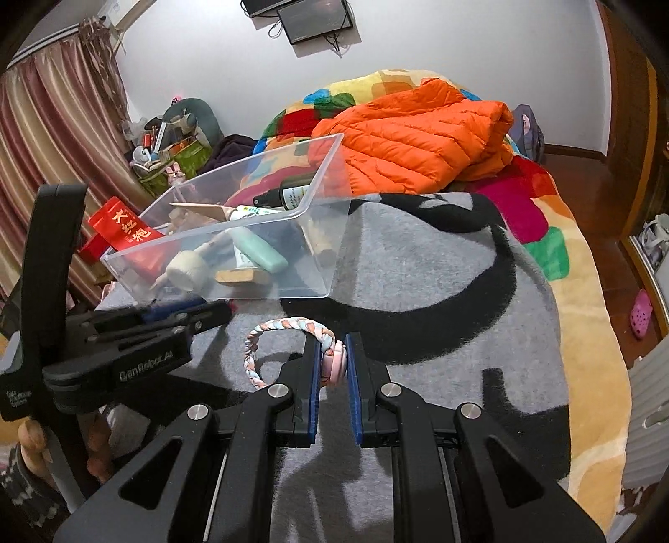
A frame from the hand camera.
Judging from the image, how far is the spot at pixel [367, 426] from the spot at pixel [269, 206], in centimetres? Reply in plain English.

The estimated distance from the spot at pixel [269, 206] to the spot at pixel [367, 426] is 26.1 centimetres.

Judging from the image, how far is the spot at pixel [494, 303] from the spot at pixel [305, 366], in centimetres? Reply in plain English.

The estimated distance from the spot at pixel [305, 366] to the spot at pixel [494, 303] is 12.2 centimetres.

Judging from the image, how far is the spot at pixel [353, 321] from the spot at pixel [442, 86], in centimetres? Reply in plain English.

The estimated distance from the spot at pixel [442, 86] to the spot at pixel [353, 321] is 62.3 centimetres.

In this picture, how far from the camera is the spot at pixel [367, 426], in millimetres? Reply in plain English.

The spot at pixel [367, 426] is at a depth of 67 millimetres.

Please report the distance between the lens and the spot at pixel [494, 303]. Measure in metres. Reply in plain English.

The camera is separated from the spot at pixel [494, 303] by 0.138 metres.

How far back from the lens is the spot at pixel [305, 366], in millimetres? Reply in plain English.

In this image, the depth of the spot at pixel [305, 366] is roughly 94 millimetres.

